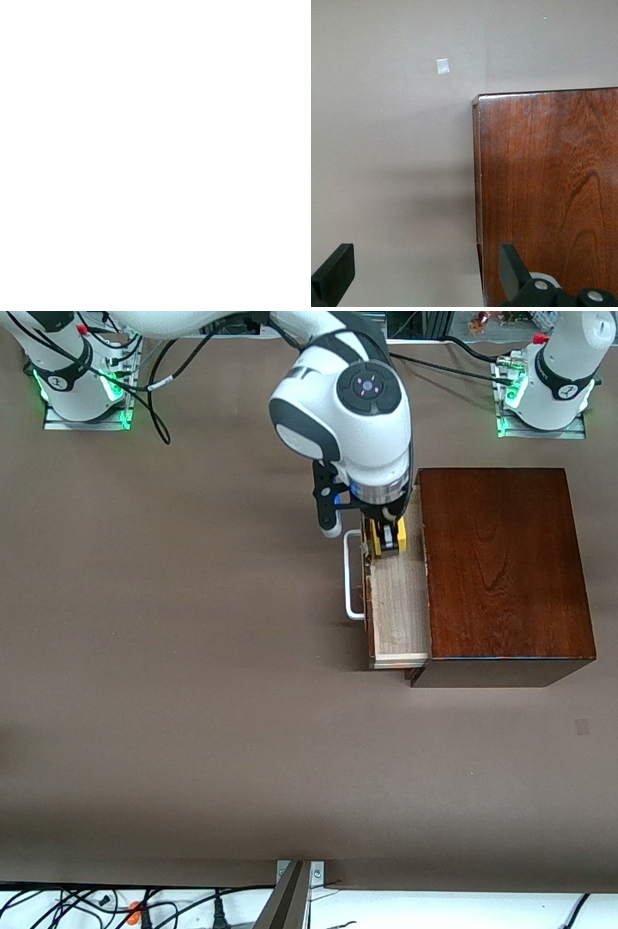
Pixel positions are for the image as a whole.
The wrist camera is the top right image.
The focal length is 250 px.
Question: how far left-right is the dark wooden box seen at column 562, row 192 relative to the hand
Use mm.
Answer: Right 181 mm

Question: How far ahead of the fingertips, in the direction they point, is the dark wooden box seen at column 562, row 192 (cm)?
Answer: 18.9 cm

